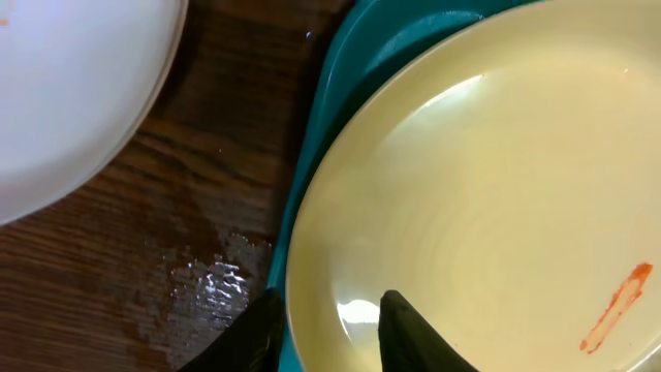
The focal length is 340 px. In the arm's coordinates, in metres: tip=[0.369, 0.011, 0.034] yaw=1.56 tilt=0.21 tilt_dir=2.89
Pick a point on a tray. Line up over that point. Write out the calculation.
Tray: at (346, 84)
Going straight down, the gripper lands at: (325, 253)
Offset right in the picture: about 0.006 m
Offset up in the picture: about 0.062 m
Picture right, in the arm's axes = (cos(yaw), sin(yaw)) = (cos(1.56), sin(1.56)) = (0.011, 1.000)
Picture up, in the arm's axes = (-sin(yaw), cos(yaw)) = (-1.000, 0.011)
Move = offset right * picture right + offset up * picture up = 0.006 * (0.011, 1.000) + 0.062 * (-1.000, 0.011) = (-0.062, 0.007) m
Target = tip + move = (0.369, 0.011) + (-0.062, 0.007) = (0.307, 0.018) m
Distance to move = sqrt((-0.062)^2 + 0.007^2) = 0.062 m
Lined up to begin with (within 0.02 m)? 0.062 >= 0.02, so no
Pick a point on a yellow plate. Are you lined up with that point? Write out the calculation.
Yellow plate: at (485, 177)
Going straight down, the gripper lands at: (325, 253)
Offset right in the picture: about 0.061 m
Offset up in the picture: about 0.030 m
Picture right, in the arm's axes = (cos(yaw), sin(yaw)) = (cos(1.56), sin(1.56)) = (0.011, 1.000)
Picture up, in the arm's axes = (-sin(yaw), cos(yaw)) = (-1.000, 0.011)
Move = offset right * picture right + offset up * picture up = 0.061 * (0.011, 1.000) + 0.030 * (-1.000, 0.011) = (-0.029, 0.061) m
Target = tip + move = (0.369, 0.011) + (-0.029, 0.061) = (0.340, 0.072) m
Distance to move = sqrt((-0.029)^2 + 0.061^2) = 0.068 m
Lined up (within 0.02 m)? 0.068 >= 0.02, so no
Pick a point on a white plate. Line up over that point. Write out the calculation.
White plate: at (71, 93)
Going straight down, the gripper lands at: (325, 253)
Offset right in the picture: about -0.089 m
Offset up in the picture: about 0.058 m
Picture right, in the arm's axes = (cos(yaw), sin(yaw)) = (cos(1.56), sin(1.56)) = (0.011, 1.000)
Picture up, in the arm's axes = (-sin(yaw), cos(yaw)) = (-1.000, 0.011)
Move = offset right * picture right + offset up * picture up = -0.089 * (0.011, 1.000) + 0.058 * (-1.000, 0.011) = (-0.059, -0.088) m
Target = tip + move = (0.369, 0.011) + (-0.059, -0.088) = (0.310, -0.077) m
Distance to move = sqrt((-0.059)^2 + (-0.088)^2) = 0.106 m
Lined up to begin with (within 0.02 m)? 0.106 >= 0.02, so no
